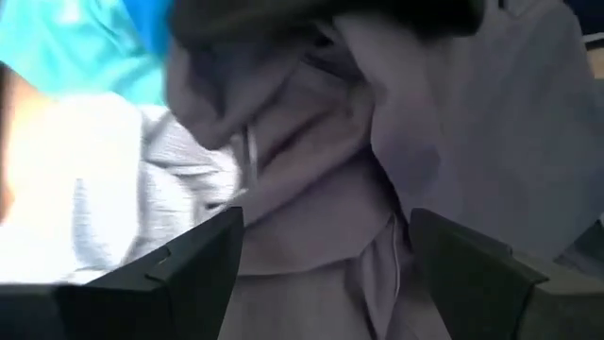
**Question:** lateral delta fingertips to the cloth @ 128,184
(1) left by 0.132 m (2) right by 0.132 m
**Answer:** 1

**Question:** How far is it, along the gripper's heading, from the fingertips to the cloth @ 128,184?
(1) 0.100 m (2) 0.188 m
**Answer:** 1

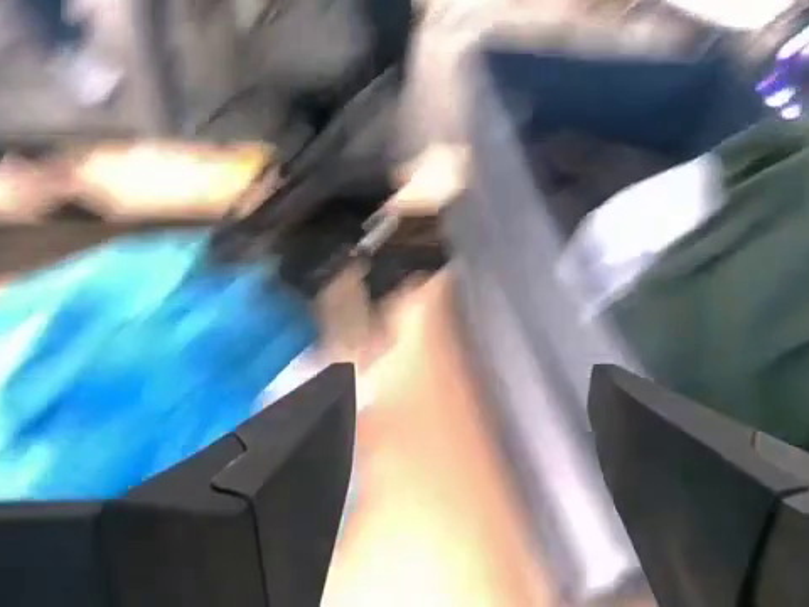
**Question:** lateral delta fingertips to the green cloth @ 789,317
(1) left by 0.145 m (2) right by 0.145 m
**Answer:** 2

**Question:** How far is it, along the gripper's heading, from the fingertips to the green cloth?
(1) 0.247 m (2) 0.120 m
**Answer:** 2

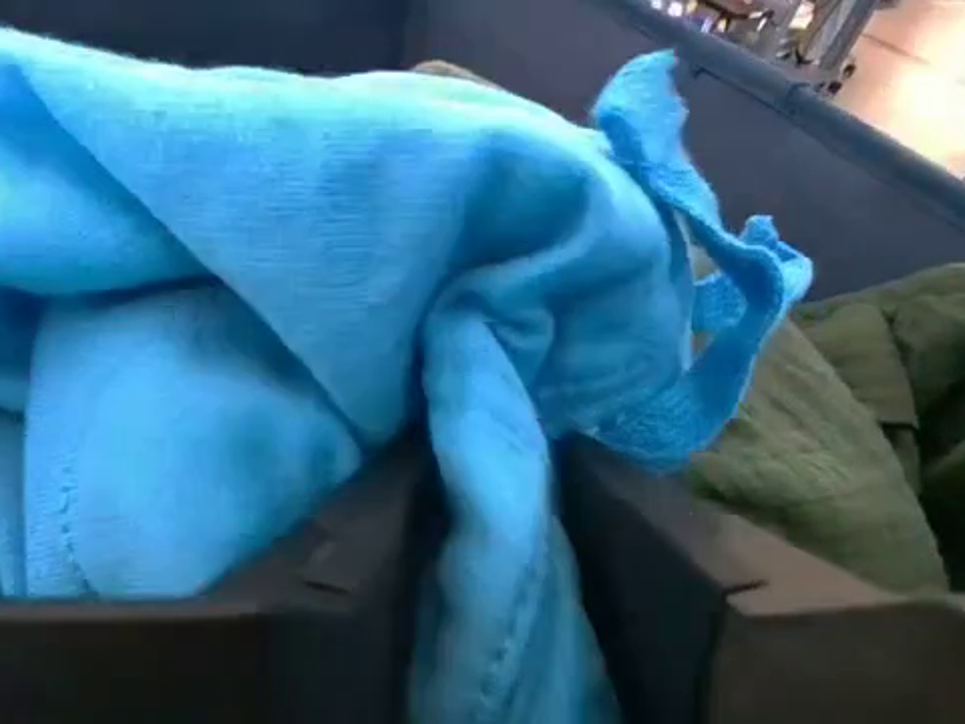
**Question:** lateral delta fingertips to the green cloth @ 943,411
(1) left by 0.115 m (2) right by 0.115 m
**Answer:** 2

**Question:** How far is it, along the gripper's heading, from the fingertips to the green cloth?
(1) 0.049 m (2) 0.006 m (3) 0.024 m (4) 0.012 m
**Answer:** 1

